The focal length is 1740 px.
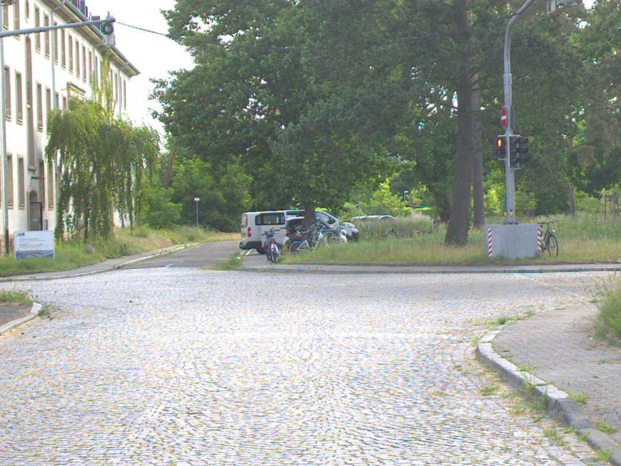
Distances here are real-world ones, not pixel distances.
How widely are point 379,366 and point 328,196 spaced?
1929 inches

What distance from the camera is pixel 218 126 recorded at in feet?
222

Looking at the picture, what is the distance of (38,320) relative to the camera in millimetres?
27042

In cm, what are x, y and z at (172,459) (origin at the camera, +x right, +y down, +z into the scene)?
(-87, 142, 1104)

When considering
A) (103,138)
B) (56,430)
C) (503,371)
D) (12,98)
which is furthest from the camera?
(103,138)

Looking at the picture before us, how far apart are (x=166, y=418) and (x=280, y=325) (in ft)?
34.9

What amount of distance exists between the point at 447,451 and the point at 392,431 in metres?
1.05

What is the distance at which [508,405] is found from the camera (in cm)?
1422

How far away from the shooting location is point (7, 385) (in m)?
16.6

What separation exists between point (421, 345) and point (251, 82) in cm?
4526

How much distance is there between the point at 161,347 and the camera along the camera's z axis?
20.8 m

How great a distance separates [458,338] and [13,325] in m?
7.46

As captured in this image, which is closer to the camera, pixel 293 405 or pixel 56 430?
pixel 56 430

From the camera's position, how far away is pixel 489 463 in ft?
35.1

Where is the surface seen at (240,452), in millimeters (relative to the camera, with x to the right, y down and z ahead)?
(-457, 1419, 11367)

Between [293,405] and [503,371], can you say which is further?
[503,371]

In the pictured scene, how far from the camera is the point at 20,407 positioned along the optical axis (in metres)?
14.5

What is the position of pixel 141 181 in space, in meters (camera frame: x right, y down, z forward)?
(-7.67, -2.32, 79.33)

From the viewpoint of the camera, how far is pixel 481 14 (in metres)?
54.9

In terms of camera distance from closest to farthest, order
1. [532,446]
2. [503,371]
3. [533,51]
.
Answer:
[532,446] → [503,371] → [533,51]

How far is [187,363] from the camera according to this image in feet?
60.0

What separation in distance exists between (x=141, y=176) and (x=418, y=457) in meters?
67.8

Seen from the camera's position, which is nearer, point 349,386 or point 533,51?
point 349,386
